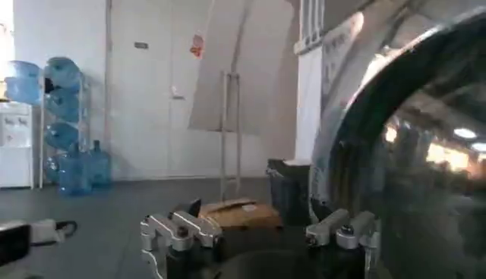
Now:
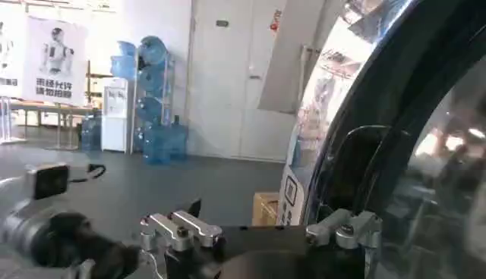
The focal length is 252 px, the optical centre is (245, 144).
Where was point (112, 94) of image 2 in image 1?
[9, 121]
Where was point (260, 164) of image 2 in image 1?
[191, 182]
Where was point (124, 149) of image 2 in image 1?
[31, 184]
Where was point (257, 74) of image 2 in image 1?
[180, 95]
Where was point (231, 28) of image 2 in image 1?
[151, 50]
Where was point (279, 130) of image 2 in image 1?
[207, 147]
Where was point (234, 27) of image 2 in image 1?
[153, 50]
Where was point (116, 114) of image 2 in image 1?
[17, 144]
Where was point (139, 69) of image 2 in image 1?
[46, 92]
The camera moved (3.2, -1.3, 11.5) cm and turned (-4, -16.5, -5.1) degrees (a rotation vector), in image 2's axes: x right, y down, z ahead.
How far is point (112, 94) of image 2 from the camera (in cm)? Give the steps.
Match in image 1: (9, 121)
Lens distortion: small
Without the rotation = (9, 121) rotated by (4, 16.5, 5.1) degrees = (120, 94)
Parallax in x = 120 - 112 = 8 px, too small to triangulate
Depth by eye ≈ 274.1 cm
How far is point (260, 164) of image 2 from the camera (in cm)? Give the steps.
Match in image 1: (191, 182)
Lens distortion: small
Without the rotation = (191, 182) rotated by (4, 16.5, 5.1) degrees = (262, 162)
Parallax in x = 262 - 260 = 2 px, too small to triangulate
Depth by eye ≈ 305.6 cm
